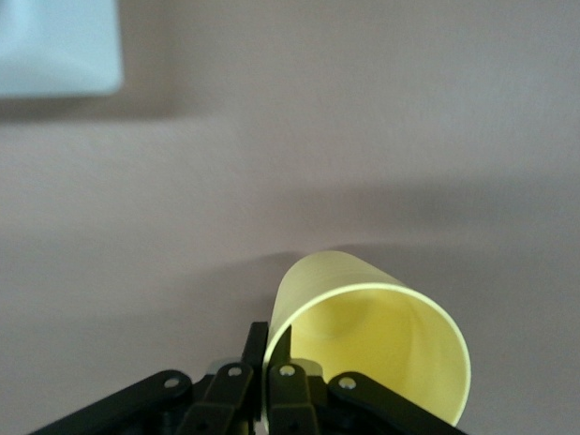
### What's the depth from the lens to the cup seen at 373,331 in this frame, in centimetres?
20.4 cm.

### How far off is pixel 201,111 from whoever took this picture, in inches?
8.7 in.

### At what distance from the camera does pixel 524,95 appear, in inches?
8.9 in.

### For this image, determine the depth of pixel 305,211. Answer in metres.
0.231 m.

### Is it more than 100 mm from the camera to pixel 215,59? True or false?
True.

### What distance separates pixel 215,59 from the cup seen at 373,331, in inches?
7.2 in.

